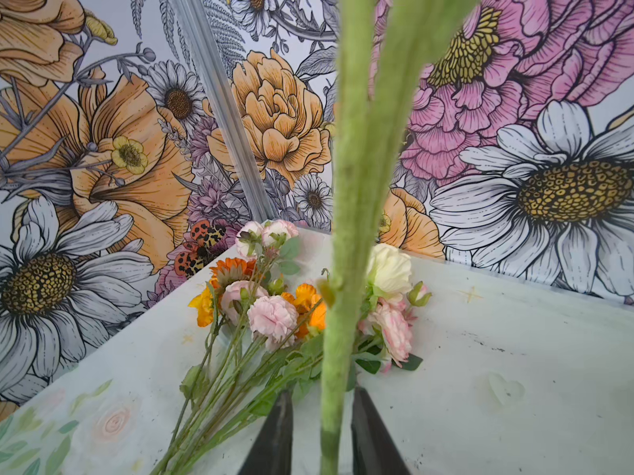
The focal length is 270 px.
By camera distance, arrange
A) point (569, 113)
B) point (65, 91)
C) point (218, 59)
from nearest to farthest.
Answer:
1. point (569, 113)
2. point (65, 91)
3. point (218, 59)

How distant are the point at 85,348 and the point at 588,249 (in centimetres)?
85.3

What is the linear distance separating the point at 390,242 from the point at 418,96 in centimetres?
26.3

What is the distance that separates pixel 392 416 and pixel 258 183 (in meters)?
0.600

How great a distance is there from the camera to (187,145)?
601mm

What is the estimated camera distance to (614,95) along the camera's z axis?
0.271m

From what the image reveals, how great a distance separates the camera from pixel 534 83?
30.5 cm

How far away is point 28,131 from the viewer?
1.384 ft

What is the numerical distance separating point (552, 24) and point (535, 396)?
0.363 m

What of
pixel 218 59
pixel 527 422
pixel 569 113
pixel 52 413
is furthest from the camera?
pixel 218 59

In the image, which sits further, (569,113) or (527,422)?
(569,113)

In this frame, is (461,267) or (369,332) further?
(461,267)

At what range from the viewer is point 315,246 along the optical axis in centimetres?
58.9

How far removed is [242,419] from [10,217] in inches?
18.25

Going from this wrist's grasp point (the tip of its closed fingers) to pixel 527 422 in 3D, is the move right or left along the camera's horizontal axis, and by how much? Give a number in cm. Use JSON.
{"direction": "right", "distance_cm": 21.4}

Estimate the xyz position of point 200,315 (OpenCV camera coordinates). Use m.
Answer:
(-0.206, 0.130, 0.470)

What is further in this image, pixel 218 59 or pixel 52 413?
pixel 218 59

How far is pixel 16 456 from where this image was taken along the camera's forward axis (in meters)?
0.354

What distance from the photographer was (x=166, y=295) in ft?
2.040

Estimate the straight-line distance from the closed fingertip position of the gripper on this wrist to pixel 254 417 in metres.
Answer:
0.264

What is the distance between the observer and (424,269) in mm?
457

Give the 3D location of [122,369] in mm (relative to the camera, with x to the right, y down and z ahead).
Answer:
(-322, 204, 436)

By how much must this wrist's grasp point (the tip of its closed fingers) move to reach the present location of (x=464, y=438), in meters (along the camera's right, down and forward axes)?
(0.151, 0.137, 0.167)

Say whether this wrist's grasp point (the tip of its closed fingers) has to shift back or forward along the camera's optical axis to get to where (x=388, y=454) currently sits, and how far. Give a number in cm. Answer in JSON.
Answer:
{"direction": "back", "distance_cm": 3.0}

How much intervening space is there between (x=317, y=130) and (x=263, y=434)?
1.715 feet

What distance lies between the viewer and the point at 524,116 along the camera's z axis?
324 millimetres

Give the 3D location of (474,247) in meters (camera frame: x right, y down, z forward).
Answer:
(0.267, 0.017, 0.445)
